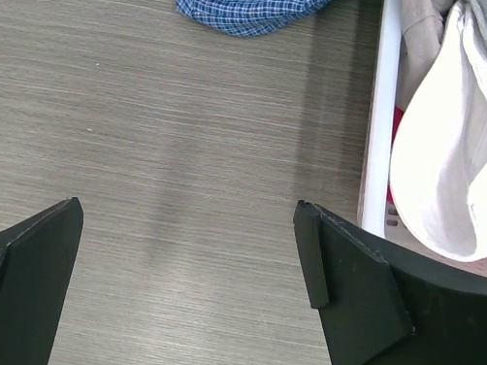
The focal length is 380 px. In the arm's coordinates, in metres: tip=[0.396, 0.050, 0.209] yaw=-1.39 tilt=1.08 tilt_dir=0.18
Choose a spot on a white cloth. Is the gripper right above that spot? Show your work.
White cloth: pixel (447, 160)
Where the gripper would land: (191, 229)
Offset right in the image ≈ 0.172 m
Offset up in the image ≈ 0.043 m
Image right, in the arm's axes = (cos(yaw), sin(yaw)) = (cos(-1.39), sin(-1.39)) = (0.180, -0.984)
Image up, in the arm's axes = (-sin(yaw), cos(yaw)) = (0.984, 0.180)
Move = offset right · image right + offset up · image up = 0.172 · (0.180, -0.984) + 0.043 · (0.984, 0.180) = (0.073, -0.162) m
New position = tip + move = (0.396, 0.050) + (0.073, -0.162) = (0.469, -0.112) m
Distance to move = √(0.073² + (-0.162)²) = 0.178 m
Lined up (within 0.02 m)? 0.178 ≥ 0.02, so no
